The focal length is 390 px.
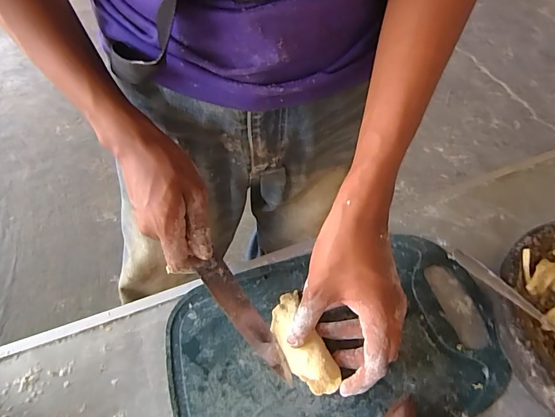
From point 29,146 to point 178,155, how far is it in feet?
4.462

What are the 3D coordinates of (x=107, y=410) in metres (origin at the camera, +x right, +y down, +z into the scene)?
(-0.141, 0.167, 0.320)

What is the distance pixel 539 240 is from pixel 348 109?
0.223 metres

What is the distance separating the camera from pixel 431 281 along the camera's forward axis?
0.396 meters

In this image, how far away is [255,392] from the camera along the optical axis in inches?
13.02

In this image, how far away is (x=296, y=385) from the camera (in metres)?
0.334

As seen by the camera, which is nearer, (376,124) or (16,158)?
(376,124)

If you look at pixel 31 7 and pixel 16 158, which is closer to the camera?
pixel 31 7

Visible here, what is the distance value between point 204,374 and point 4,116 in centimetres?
160.2

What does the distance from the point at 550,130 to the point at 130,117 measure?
179.8cm

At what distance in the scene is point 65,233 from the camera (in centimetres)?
121.5

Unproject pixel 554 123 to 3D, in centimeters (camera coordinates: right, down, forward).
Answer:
(115.9, -35.3, 161.8)

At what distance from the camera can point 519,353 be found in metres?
0.307

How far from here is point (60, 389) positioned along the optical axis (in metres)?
0.328

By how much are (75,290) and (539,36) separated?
2338mm

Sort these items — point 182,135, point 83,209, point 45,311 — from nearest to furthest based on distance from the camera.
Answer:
point 182,135 → point 45,311 → point 83,209

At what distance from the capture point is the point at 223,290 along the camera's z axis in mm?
356

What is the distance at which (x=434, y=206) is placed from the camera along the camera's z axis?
0.451m

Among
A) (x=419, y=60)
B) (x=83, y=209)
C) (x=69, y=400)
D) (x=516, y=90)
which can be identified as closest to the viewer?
(x=419, y=60)

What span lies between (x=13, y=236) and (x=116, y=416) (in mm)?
1125

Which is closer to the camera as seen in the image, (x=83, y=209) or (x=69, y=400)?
(x=69, y=400)

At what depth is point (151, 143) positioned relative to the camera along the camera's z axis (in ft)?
1.129

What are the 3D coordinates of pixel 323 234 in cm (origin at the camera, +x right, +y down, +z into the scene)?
(3.6, 2.0, 30.7)
